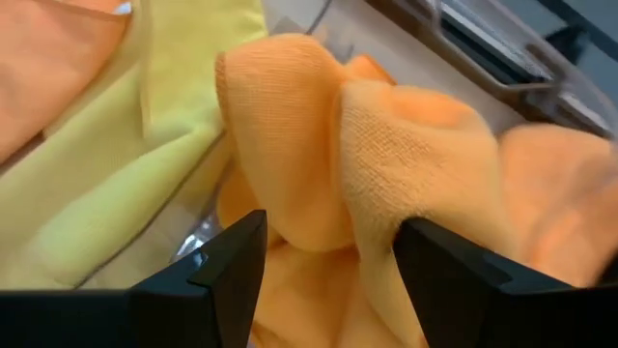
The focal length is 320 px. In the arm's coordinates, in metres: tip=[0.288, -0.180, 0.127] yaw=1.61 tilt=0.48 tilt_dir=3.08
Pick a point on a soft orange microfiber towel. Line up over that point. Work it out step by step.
Soft orange microfiber towel: at (365, 153)
Where the gripper would land: (323, 220)
Gap right in the image ~ 0.011 m
Gap up in the image ~ 0.026 m
Image right, in the arm's axes = (cos(yaw), sin(yaw)) = (cos(1.61), sin(1.61)) = (-0.039, 0.999)
Image up, in the arm's axes = (-sin(yaw), cos(yaw)) = (-0.999, -0.039)
Move = gap right * image right + gap up * image up = 0.011 * (-0.039, 0.999) + 0.026 * (-0.999, -0.039) = (-0.026, 0.010) m
Target = tip + move = (0.288, -0.180) + (-0.026, 0.010) = (0.262, -0.170) m
Length of the move = sqrt((-0.026)**2 + 0.010**2) = 0.028 m
Lined up before the move (within 0.02 m)? 0.028 >= 0.02, so no
